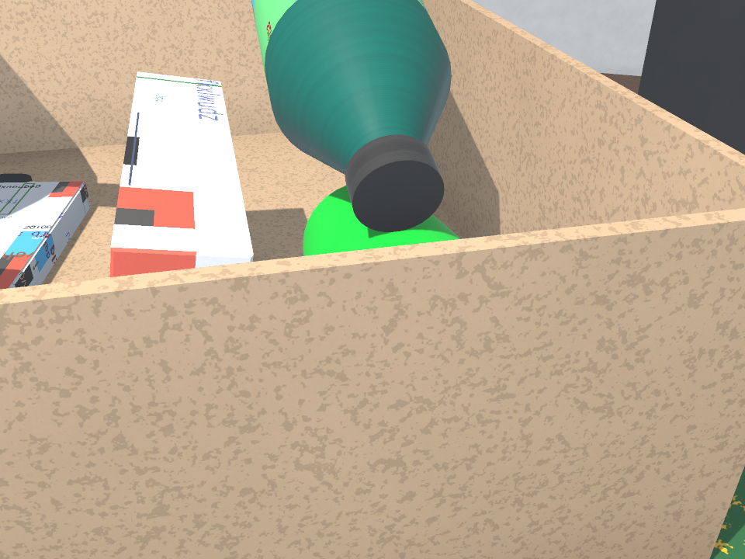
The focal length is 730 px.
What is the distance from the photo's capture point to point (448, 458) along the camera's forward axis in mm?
171

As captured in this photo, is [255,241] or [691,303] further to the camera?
[255,241]

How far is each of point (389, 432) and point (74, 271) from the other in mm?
254

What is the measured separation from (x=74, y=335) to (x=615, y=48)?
339.7 centimetres

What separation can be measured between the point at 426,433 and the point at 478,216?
216 mm

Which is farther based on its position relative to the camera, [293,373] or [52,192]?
[52,192]

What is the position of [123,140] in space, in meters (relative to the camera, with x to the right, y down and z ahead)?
(-0.174, -0.097, 0.509)

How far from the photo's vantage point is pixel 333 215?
0.908 feet

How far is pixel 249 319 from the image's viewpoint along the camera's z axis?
139mm

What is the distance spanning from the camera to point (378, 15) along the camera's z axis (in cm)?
24.5

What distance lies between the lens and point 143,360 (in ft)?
0.452

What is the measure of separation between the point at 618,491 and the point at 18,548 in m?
0.145

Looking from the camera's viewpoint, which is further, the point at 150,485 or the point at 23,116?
the point at 23,116

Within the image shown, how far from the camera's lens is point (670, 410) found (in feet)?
0.591

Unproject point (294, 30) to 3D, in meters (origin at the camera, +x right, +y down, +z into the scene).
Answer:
(-0.027, -0.086, 0.251)

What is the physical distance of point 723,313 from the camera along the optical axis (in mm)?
167

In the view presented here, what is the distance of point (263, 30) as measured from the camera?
27.9 cm
